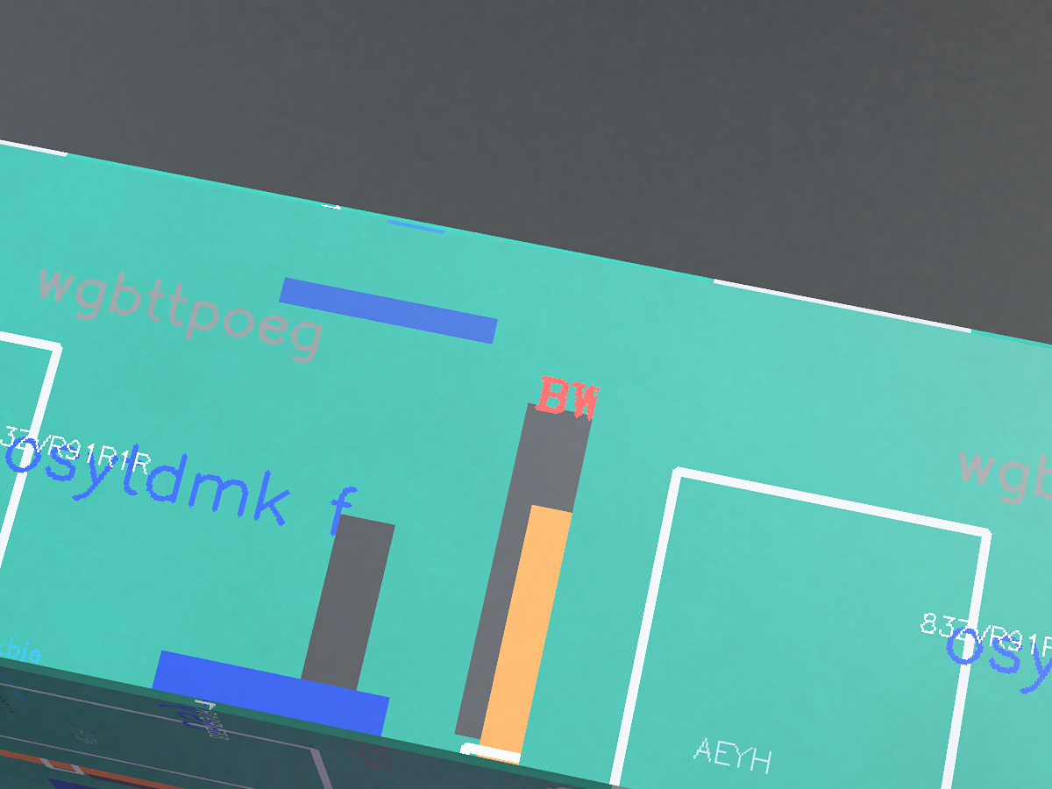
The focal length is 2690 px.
What is the direct line distance between pixel [793, 514] and pixel [788, 545], in cm?
=> 0.4 centimetres.
Pixel [38, 443] is how far from the camera, in cm?
=> 28.9 centimetres.
Please report the distance between the lens and pixel [183, 757]. Answer in cm.
=> 31.0 centimetres.
From the camera, how far is pixel [970, 621], in cm?
=> 28.2 centimetres.
From this vantage point, how far off is pixel [144, 341], in cm?
=> 29.3 centimetres.
